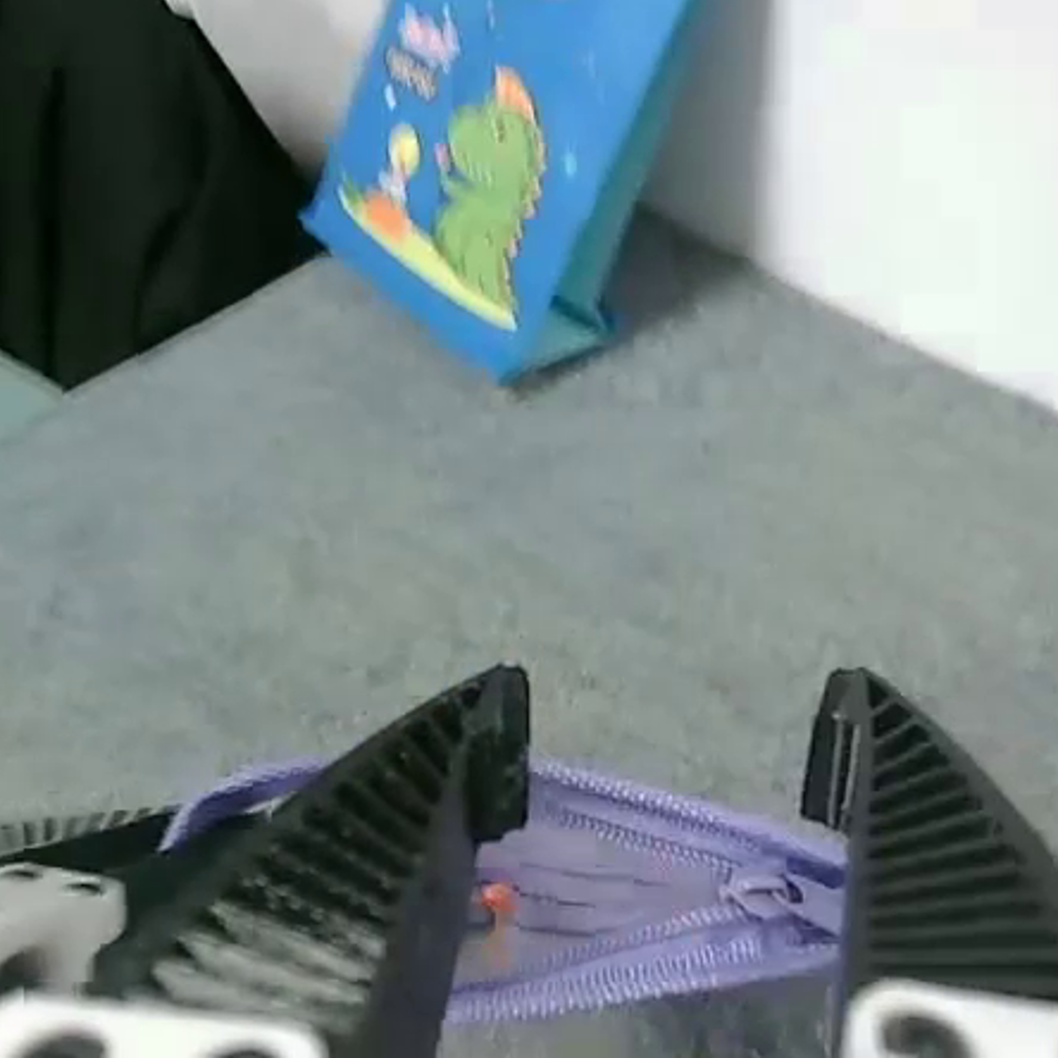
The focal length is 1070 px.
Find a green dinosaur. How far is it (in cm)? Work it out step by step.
Position in the image: (527, 129)
Edges: (476, 286), (505, 86)
Size in pixels = √((505 − 476)² + (286 − 86)²) = 202 px
Actual size ≈ 9.9 cm
Depth = focal length × actual size / size in pixels = 1070 × 9.9 / 202 = 52.4 cm
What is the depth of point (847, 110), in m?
0.499
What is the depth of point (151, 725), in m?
0.427
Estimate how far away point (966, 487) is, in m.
0.474
